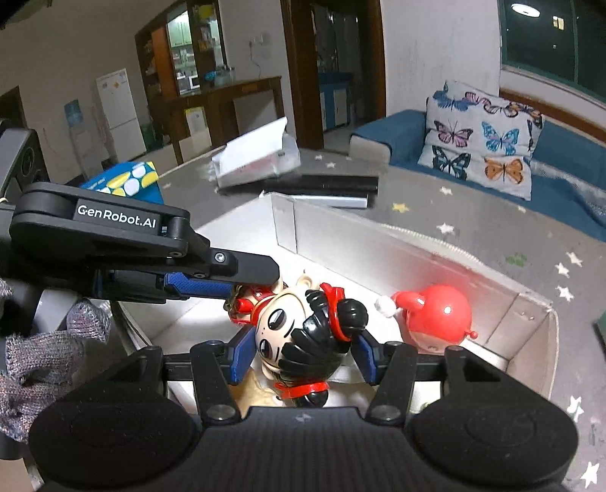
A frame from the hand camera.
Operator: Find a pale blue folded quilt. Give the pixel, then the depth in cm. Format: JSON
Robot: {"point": null, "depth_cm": null}
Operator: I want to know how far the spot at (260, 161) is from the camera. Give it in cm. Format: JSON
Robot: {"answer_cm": 39.2}
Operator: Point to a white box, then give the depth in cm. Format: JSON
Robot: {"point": [378, 257], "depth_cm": 23.2}
